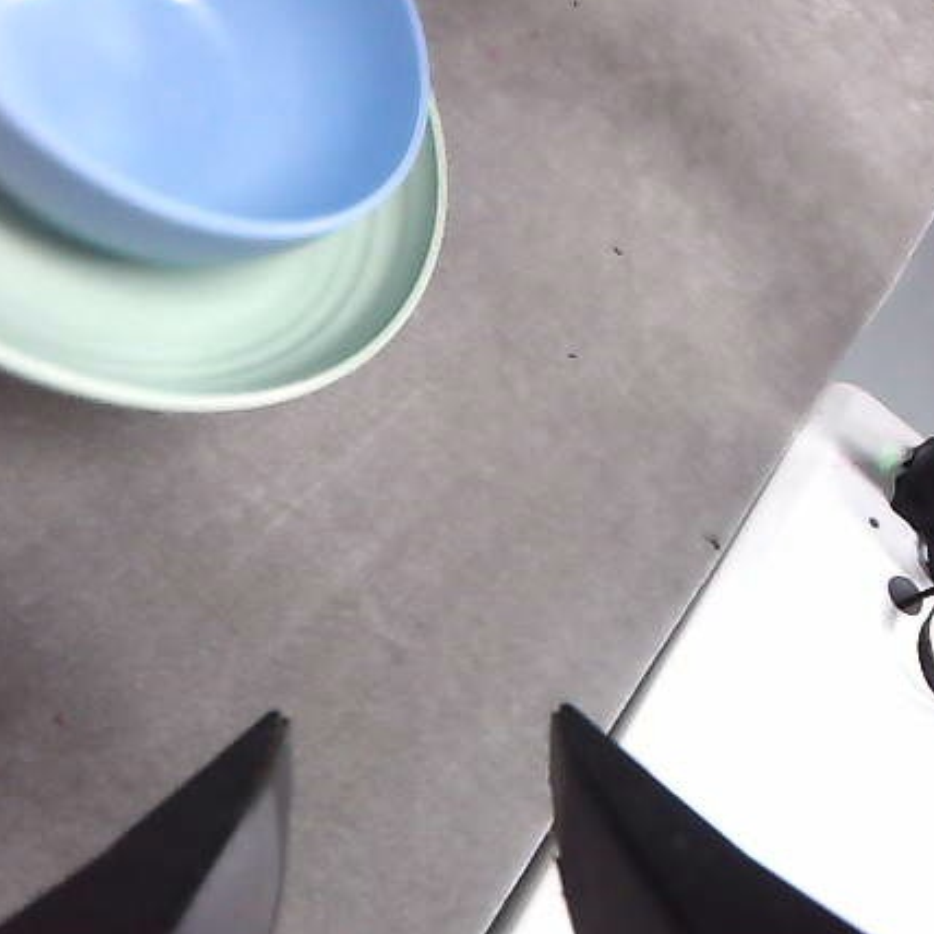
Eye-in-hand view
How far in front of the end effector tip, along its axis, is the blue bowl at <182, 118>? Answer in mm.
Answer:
267
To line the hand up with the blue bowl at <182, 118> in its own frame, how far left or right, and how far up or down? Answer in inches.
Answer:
3.4 to the left; 2.9 up
